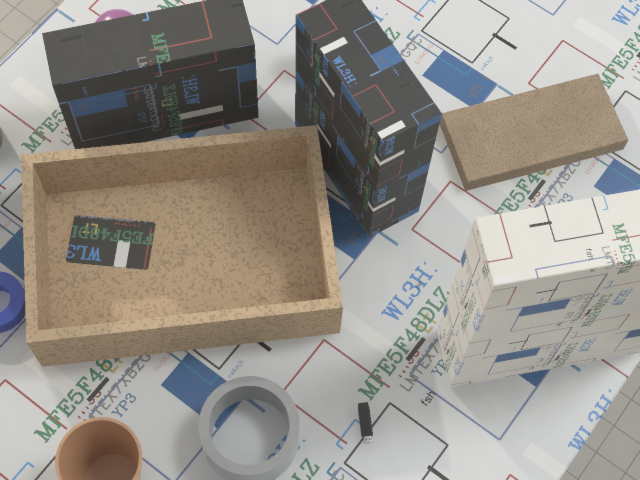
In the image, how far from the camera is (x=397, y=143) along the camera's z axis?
1063mm

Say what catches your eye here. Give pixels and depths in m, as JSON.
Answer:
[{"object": "card", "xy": [110, 242], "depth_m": 1.227}]

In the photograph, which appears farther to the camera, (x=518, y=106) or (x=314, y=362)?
(x=518, y=106)

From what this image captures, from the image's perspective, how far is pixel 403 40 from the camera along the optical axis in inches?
52.67

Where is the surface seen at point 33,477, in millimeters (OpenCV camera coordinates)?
(-275, 228, 1131)

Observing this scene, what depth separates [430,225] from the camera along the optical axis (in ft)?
4.090

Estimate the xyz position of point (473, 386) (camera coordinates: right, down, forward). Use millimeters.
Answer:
(153, 146, 1177)

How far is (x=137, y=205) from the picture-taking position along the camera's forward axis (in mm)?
1245

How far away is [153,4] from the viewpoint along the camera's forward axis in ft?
4.428

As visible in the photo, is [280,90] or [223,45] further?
[280,90]

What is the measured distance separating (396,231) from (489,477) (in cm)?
27.3

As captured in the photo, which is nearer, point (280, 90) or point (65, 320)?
point (65, 320)

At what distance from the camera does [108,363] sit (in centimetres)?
117.8

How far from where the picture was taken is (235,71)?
119.5 cm

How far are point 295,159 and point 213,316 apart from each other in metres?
0.215

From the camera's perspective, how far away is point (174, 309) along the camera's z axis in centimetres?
119.9

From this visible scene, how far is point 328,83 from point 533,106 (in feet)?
0.928

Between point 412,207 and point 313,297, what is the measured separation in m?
0.141
